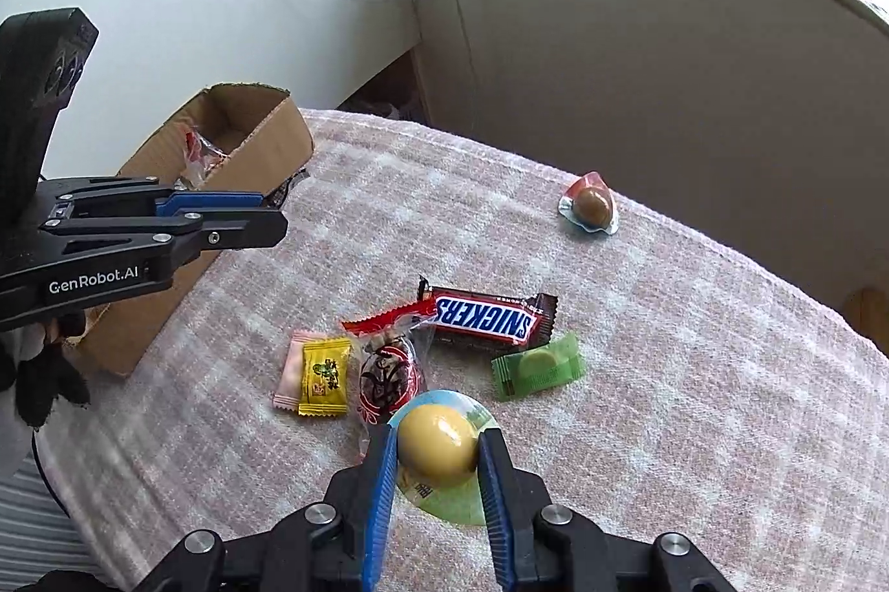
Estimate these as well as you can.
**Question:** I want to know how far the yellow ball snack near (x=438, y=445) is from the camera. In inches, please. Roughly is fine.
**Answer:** 5 in

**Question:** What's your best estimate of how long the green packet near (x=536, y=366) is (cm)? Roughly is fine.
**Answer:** 5 cm

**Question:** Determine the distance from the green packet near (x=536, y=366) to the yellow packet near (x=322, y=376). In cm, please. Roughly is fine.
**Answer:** 11 cm

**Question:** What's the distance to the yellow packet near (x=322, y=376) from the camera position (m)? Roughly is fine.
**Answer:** 0.21 m

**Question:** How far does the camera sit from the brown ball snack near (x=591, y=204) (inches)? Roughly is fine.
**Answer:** 9 in

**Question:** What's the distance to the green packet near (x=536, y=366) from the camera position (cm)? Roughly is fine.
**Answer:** 19 cm

